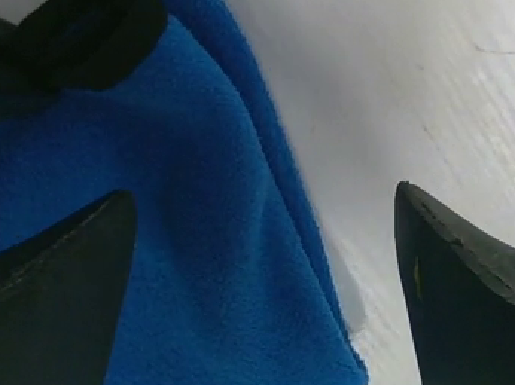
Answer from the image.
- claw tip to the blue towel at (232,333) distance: 5.0 cm
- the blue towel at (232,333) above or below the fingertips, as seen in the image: below
